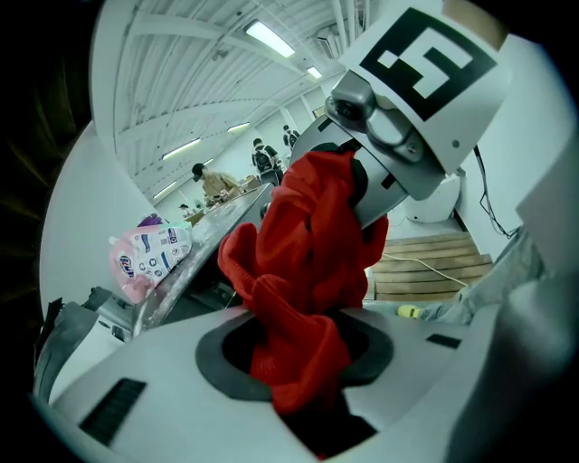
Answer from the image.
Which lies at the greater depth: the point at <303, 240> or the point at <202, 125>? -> The point at <202, 125>
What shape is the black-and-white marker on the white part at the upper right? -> The marker is square.
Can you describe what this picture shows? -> A wide-angle wrist view shows a gripper holding a bunched-up red cloth, with a table, a pink and white package and several people in a bright room behind it.
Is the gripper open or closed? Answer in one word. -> Closed
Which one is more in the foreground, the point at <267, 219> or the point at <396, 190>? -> The point at <396, 190>
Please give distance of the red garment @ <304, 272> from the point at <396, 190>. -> ~3.4in
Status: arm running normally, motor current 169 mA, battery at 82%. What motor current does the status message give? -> 169 mA
